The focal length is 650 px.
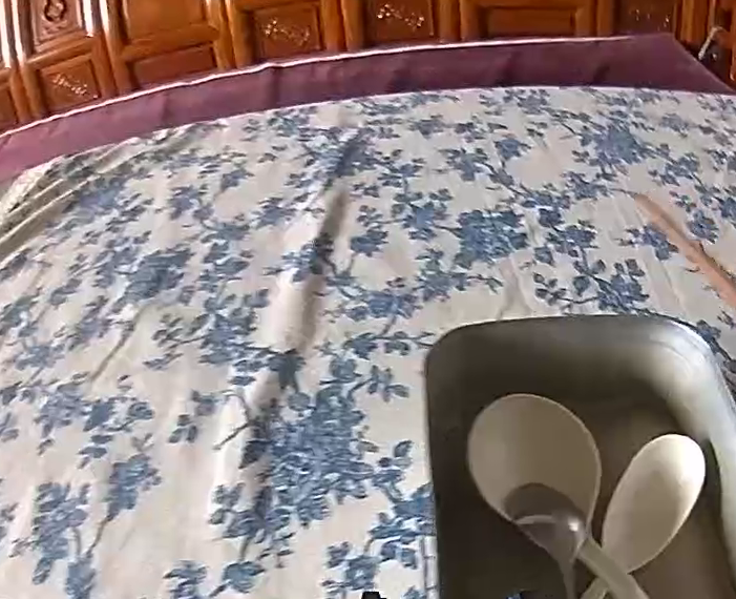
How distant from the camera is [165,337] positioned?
38.2 centimetres

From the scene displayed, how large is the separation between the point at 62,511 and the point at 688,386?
1.001ft

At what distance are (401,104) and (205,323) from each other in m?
0.339

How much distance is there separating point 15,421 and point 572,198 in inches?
15.74

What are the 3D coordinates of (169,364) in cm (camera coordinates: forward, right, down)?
(36.2, -11.5, 3.3)

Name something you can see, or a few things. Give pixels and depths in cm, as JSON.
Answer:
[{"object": "metal spoon", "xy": [549, 525], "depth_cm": 23.2}, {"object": "blue-flowered tablecloth", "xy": [137, 368], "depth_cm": 36.5}]

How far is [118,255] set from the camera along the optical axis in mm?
474

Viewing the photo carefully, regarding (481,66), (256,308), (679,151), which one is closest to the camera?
(256,308)

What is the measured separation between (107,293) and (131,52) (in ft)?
3.299

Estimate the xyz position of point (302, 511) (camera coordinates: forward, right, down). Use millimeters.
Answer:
(270, -30, 91)

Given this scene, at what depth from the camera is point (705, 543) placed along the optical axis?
22.4 cm

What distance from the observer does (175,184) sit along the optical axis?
0.553 meters

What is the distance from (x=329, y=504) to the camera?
271mm

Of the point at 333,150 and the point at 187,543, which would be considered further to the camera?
the point at 333,150

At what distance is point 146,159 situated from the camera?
0.607 meters

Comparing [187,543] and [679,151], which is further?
[679,151]

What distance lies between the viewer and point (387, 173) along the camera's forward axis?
50.7 cm

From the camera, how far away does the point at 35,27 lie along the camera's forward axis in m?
1.207
